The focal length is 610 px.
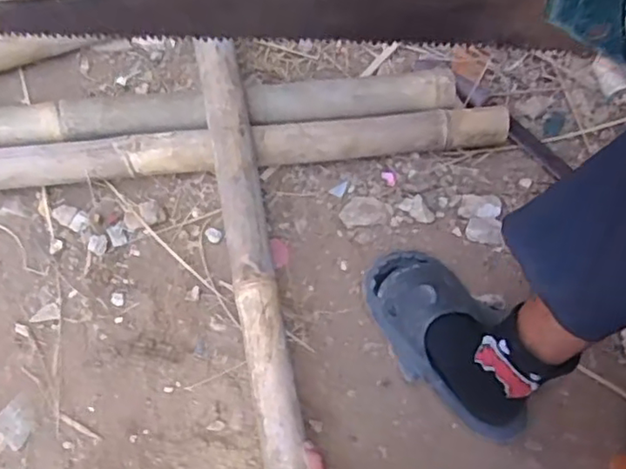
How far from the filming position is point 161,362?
81.5 cm

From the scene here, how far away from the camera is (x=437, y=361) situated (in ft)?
2.581

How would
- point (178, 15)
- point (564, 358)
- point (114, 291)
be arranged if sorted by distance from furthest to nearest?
point (114, 291)
point (564, 358)
point (178, 15)

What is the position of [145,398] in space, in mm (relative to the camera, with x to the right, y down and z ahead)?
(-222, 219, 791)

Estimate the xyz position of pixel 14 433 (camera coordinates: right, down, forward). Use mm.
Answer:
(-384, 257, 759)

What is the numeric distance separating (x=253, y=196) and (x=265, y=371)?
9.17 inches

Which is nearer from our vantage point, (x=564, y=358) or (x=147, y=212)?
(x=564, y=358)

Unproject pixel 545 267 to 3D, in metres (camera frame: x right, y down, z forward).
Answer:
(0.209, 0.032, 0.555)

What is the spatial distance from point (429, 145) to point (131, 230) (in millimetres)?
457

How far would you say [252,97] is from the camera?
91.1 centimetres

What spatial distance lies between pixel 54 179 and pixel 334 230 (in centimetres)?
40.7

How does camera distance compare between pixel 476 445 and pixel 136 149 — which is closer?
pixel 476 445

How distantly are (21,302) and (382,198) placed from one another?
0.537m

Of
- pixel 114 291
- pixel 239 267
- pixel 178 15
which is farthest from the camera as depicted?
pixel 114 291

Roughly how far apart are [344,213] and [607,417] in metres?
0.461

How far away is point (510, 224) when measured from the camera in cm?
59.1

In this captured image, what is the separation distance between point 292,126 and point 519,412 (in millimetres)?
500

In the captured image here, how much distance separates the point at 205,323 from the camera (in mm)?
843

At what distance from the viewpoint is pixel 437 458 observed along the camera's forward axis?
0.770 m

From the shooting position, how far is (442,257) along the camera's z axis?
897mm

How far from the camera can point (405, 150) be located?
94.3cm

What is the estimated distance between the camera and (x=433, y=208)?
0.933 meters

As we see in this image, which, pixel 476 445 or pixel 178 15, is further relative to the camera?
pixel 476 445
